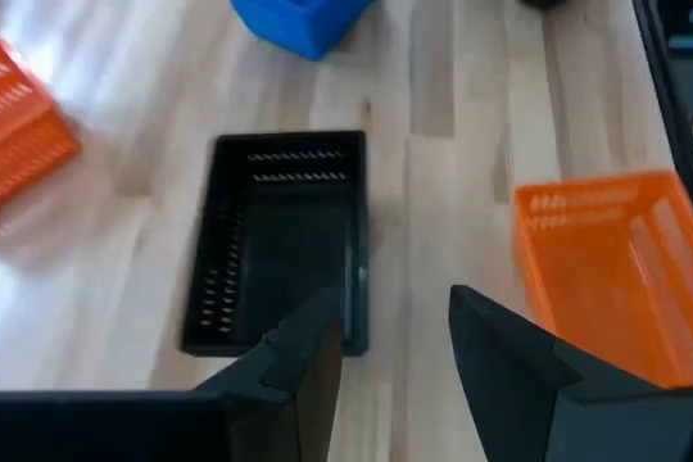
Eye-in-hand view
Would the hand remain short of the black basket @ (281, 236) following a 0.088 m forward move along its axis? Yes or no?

Yes.

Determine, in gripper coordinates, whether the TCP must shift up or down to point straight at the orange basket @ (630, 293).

down

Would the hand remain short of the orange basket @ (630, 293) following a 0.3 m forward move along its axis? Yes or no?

No.

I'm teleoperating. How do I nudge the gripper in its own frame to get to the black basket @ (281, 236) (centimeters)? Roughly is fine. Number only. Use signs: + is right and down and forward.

-8, 6, 22

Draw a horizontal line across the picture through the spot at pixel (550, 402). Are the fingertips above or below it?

Above.

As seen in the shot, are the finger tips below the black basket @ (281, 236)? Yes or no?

Yes.

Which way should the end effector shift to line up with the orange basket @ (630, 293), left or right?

right

